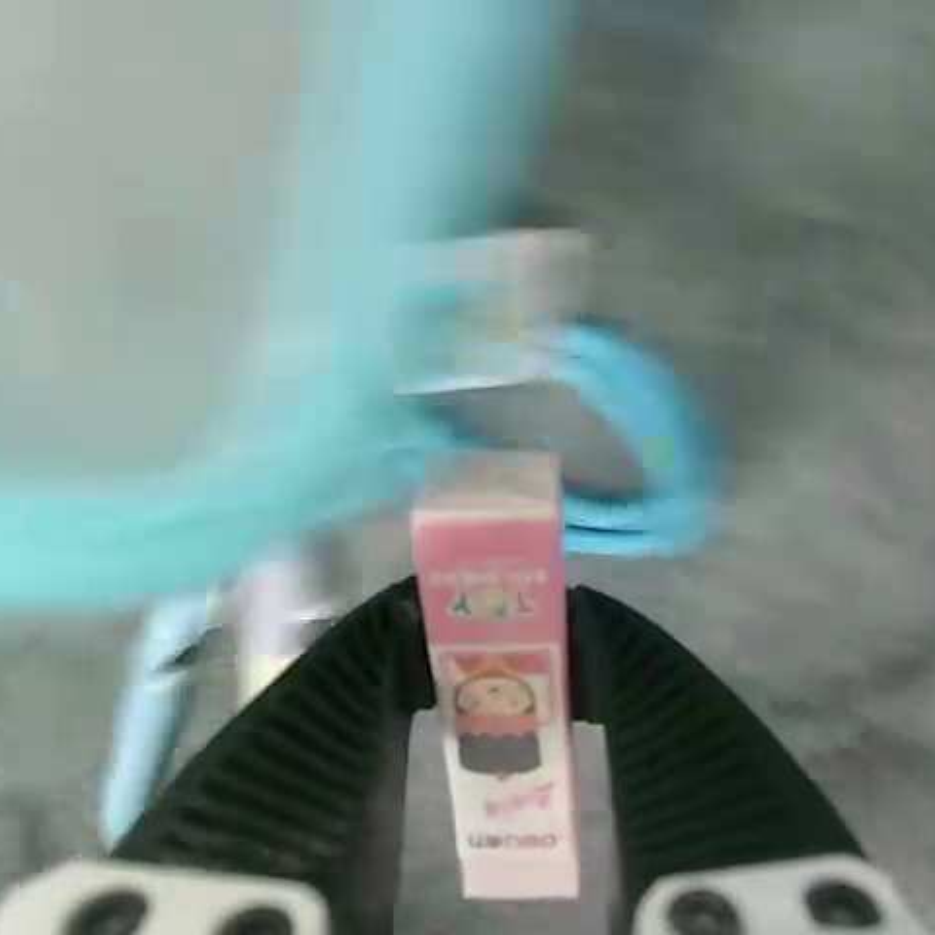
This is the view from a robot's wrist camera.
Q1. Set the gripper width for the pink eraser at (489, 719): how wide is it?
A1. About 1.9 centimetres, judging by the image.

